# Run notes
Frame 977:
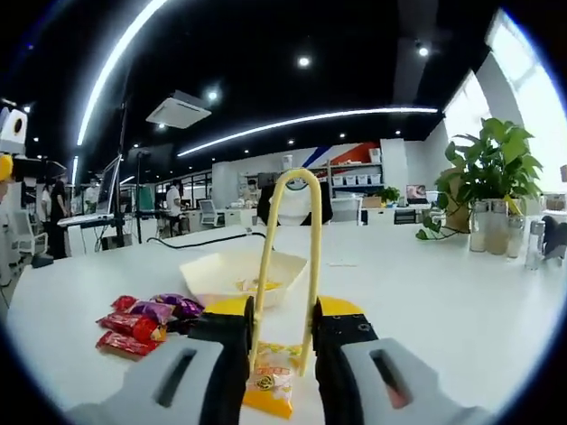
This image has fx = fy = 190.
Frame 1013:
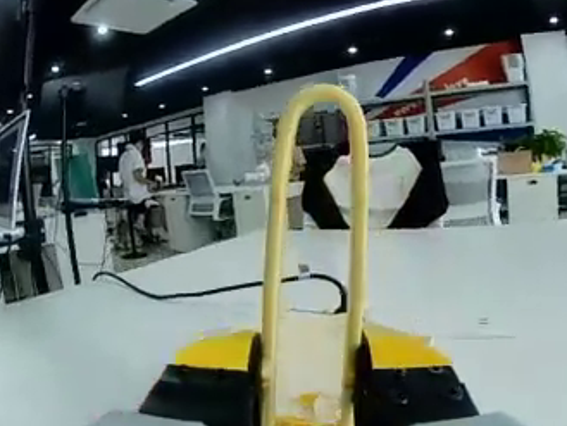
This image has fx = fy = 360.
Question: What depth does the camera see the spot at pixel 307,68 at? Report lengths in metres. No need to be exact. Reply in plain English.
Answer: I'd estimate 5.3m.

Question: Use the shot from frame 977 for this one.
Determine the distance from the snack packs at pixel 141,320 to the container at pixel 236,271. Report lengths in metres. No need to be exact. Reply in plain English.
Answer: Around 0.2m.

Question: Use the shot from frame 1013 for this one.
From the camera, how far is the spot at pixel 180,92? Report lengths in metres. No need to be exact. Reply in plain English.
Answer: Looks like 5.5m.

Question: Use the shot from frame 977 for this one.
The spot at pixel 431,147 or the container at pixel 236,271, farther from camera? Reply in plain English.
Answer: The spot at pixel 431,147 is the farther one.

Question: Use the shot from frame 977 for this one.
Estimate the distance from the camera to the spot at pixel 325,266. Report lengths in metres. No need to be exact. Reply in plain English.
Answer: Close to 0.4m.

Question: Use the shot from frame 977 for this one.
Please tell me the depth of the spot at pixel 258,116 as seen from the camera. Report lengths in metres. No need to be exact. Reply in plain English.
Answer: Depth: 3.7m.

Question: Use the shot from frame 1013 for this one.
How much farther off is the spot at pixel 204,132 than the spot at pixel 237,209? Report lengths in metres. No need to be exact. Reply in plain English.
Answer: That's about 2.1m.

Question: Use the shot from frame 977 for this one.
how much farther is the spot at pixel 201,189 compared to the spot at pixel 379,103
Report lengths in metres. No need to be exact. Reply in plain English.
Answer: It's 2.4m deeper.

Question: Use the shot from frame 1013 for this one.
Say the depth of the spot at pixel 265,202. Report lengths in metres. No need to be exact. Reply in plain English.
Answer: Somewhere near 3.4m.

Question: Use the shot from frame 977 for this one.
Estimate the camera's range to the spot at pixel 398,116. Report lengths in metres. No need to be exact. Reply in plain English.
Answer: Somewhere near 3.3m.

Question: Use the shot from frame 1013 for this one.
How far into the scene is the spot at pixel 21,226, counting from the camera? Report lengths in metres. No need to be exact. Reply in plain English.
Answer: It's about 0.7m away.

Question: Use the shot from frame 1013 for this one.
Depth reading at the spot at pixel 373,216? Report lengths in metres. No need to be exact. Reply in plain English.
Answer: Looks like 1.1m.

